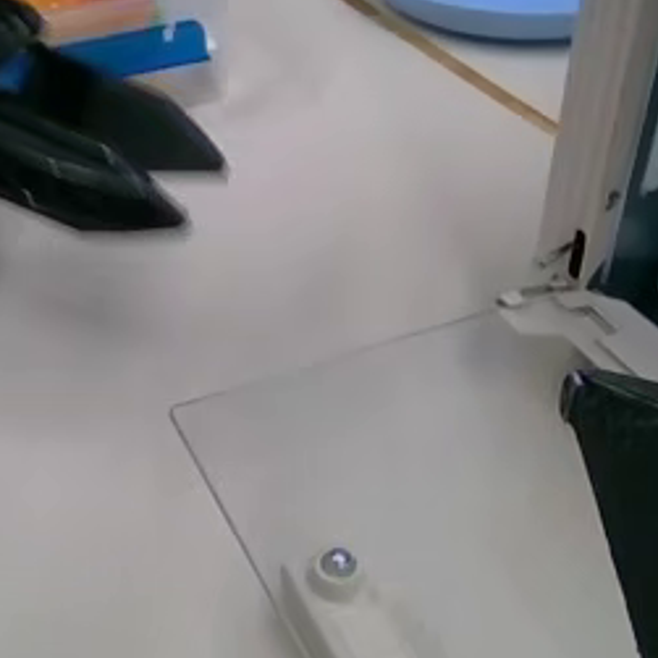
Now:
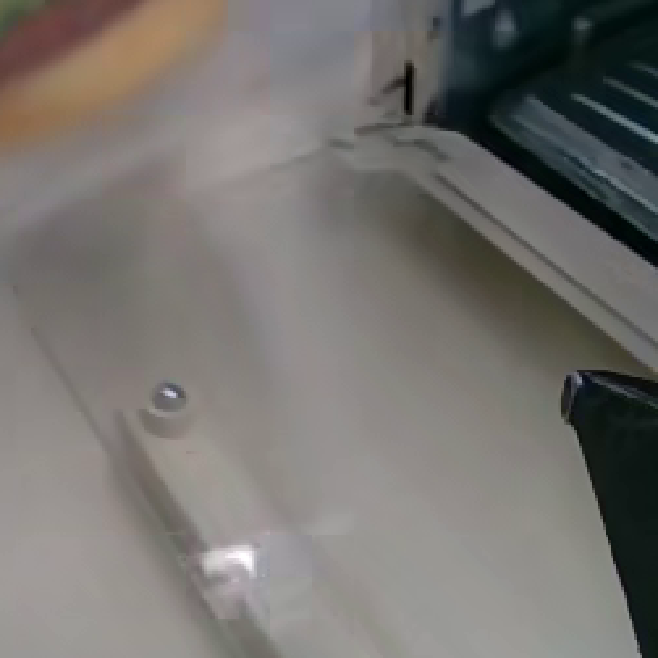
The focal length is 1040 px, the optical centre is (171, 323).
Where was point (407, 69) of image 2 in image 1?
[578, 236]
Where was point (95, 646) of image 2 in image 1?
out of view
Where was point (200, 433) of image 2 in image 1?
[367, 602]
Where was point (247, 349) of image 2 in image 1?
[403, 504]
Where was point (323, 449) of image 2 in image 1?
[482, 619]
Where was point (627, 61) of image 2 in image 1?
out of view
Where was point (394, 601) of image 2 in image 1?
out of view
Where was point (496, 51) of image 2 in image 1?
out of view
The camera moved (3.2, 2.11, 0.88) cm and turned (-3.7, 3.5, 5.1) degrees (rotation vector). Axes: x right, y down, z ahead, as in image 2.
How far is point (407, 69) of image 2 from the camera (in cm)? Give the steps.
Match in image 1: (578, 236)
Lens distortion: small
Corrected for the turn = (578, 236) rotated by (3.7, -3.5, -5.1) degrees = (497, 138)
Disparity in x = 497 - 407 = 90 px
Pixels from centre = 497 - 171 = 326 px
Depth = (focal length * move right - pixels from centre * move ahead) / disparity = (1040 * 3.2 - 326 * 0.88) / 90 = (3328 - 286.88) / 90 = 3041.12 / 90 = 33.8 cm
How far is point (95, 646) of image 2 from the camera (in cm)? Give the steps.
Match in image 1: out of view, so can't triangulate
Estimated depth: about 24.7 cm
